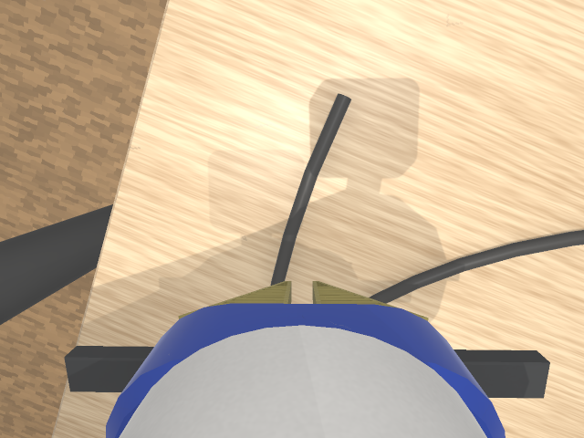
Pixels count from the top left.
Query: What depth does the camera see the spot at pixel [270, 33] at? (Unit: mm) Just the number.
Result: 145
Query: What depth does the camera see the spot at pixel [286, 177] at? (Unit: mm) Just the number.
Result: 159
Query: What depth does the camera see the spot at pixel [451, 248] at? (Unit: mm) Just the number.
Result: 162
